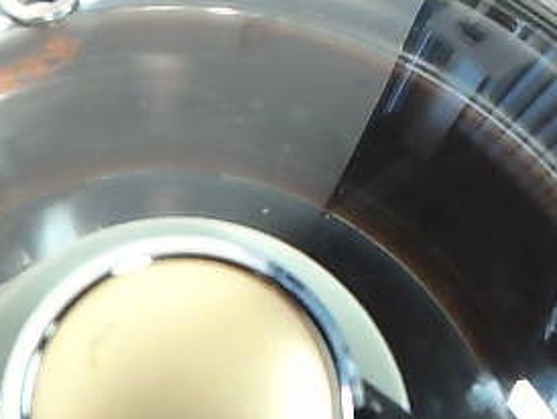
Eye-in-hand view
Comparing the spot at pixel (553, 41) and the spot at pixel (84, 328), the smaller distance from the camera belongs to the spot at pixel (84, 328).
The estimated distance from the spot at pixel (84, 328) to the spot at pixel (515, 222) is 12.4 centimetres.
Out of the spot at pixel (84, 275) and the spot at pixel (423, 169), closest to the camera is the spot at pixel (84, 275).
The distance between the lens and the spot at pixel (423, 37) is 20.5 centimetres.
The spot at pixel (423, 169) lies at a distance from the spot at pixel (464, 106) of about 1.6 centimetres.
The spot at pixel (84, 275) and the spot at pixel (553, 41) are 13.0 centimetres apart.
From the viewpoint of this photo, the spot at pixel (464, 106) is 20.5 centimetres away.
